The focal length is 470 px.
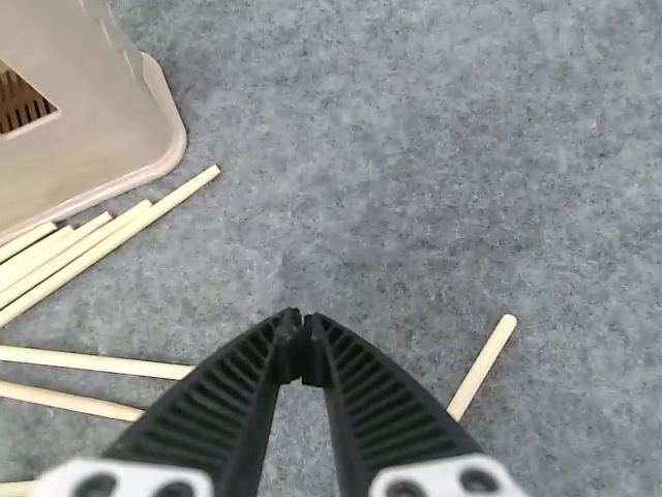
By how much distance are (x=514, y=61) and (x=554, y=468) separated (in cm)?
17.0

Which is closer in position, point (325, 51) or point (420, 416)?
point (420, 416)

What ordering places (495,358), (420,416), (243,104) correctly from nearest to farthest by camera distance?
(420,416)
(495,358)
(243,104)

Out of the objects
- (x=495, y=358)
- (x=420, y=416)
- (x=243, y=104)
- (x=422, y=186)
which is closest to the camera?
(x=420, y=416)

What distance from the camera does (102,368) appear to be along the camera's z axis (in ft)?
0.618

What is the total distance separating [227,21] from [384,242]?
14.2 centimetres

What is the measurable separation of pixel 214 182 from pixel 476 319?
127 mm

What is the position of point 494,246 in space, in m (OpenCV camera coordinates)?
(0.063, -0.001, 0.190)

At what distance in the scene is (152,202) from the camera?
211 mm

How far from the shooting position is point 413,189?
0.659 feet

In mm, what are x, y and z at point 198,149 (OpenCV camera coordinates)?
(-66, -46, 217)

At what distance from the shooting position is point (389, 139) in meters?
0.209

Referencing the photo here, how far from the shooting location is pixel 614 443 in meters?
0.166

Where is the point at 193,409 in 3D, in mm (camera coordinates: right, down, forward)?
(-29, 31, 91)

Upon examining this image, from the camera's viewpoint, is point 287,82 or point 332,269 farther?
point 287,82

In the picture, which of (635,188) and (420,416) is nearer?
(420,416)

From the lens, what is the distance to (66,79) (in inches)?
6.03

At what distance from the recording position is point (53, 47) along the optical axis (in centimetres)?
14.1

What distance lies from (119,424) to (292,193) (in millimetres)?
116

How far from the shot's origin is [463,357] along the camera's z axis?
0.179m

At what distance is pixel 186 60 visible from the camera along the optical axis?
0.762 feet

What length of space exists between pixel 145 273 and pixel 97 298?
22 mm

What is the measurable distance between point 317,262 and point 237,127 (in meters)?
0.077
